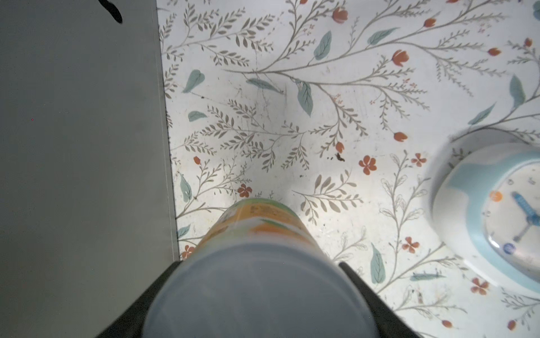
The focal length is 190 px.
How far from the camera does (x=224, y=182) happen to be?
8.23 inches

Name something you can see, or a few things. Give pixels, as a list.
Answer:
- clock (496, 210)

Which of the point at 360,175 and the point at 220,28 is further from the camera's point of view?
the point at 220,28

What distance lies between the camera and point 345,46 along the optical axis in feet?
0.652

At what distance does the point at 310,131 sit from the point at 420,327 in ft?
0.649

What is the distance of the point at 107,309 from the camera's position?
0.130 meters

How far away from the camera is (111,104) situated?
0.154 meters

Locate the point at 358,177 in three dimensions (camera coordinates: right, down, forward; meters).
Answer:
(0.098, 0.012, 0.189)

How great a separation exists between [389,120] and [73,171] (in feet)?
0.855

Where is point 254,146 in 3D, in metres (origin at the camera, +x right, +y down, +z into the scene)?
(-0.007, -0.019, 0.207)

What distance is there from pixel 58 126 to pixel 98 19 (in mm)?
96

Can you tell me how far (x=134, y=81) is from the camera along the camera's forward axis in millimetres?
182

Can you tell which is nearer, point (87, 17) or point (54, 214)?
point (54, 214)

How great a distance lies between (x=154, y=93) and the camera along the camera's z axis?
0.210 metres

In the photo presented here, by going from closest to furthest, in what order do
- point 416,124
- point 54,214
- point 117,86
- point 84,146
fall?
point 54,214 < point 84,146 < point 117,86 < point 416,124

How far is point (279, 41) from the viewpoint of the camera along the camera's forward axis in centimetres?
21.0

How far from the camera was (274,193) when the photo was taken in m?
0.200

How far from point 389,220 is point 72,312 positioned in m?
0.247
